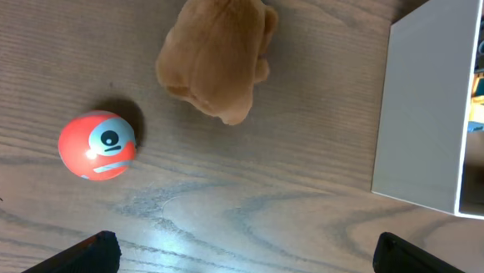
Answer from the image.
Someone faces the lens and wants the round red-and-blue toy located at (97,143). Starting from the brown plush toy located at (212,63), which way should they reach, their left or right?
right
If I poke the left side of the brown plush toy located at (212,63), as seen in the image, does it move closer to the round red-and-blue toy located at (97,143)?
no
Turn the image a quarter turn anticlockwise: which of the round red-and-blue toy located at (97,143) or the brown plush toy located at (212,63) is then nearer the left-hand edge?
the brown plush toy
